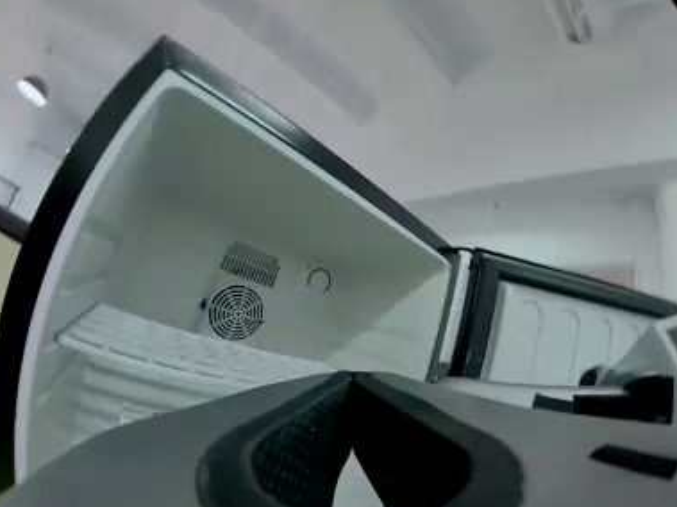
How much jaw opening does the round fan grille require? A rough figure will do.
8 cm.
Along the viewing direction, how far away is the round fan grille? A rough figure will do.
36 cm.
